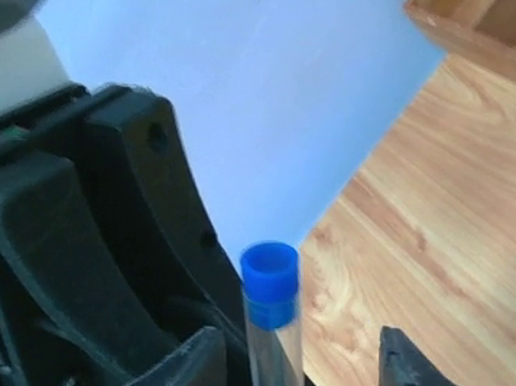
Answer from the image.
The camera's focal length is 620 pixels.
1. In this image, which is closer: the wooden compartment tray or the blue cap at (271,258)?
The blue cap
